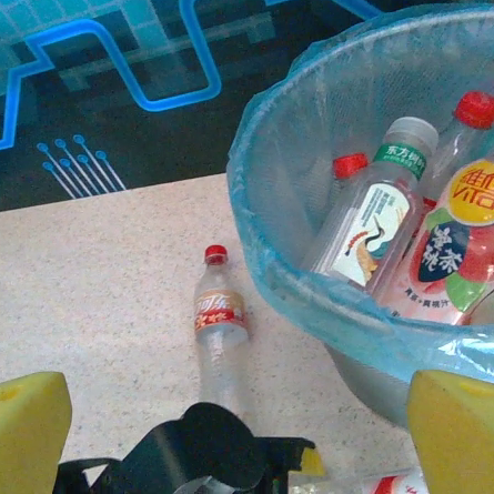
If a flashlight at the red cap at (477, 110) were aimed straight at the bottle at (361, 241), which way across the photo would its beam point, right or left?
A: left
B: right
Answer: A: left
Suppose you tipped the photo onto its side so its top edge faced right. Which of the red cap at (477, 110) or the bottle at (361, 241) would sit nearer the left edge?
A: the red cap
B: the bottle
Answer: B: the bottle
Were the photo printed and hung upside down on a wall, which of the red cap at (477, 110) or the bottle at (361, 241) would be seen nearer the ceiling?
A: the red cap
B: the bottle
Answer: B: the bottle
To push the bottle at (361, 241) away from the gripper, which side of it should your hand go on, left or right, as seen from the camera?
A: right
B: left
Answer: B: left
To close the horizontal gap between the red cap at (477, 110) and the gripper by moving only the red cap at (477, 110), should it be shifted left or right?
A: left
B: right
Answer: A: left
